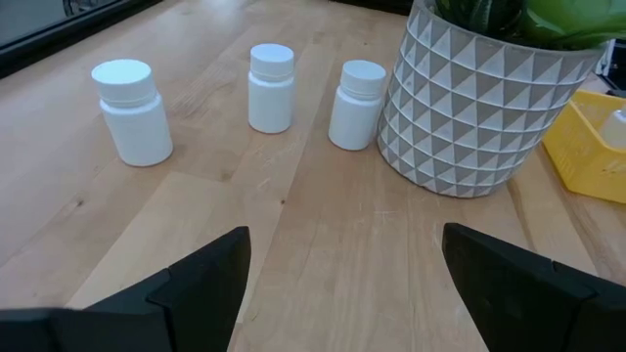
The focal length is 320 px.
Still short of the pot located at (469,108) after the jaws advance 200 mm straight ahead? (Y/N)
N
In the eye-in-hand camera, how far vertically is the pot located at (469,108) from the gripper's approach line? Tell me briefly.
Should be 28 mm up.
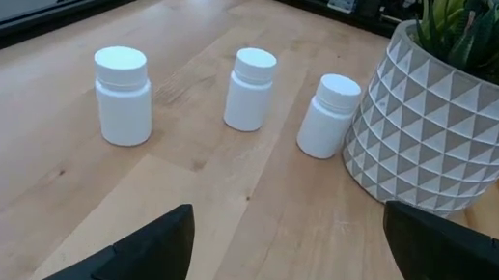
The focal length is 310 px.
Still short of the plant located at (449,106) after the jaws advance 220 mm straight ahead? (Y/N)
N
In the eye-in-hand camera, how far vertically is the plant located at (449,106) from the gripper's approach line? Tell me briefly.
Should be 17 mm up.
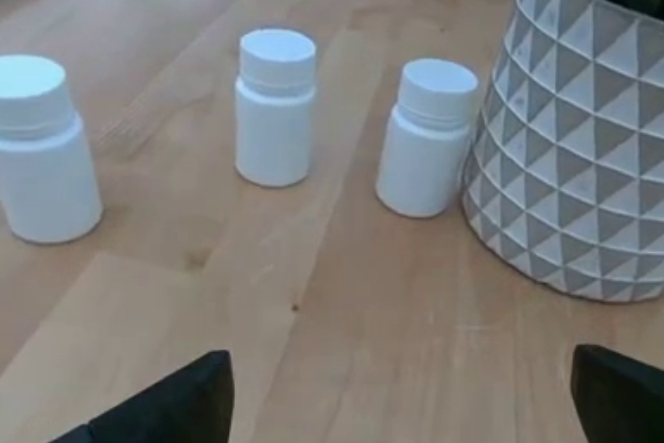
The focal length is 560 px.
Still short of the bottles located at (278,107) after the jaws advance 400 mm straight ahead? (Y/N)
N
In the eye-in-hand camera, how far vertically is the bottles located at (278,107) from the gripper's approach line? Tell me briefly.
Should be 37 mm up.
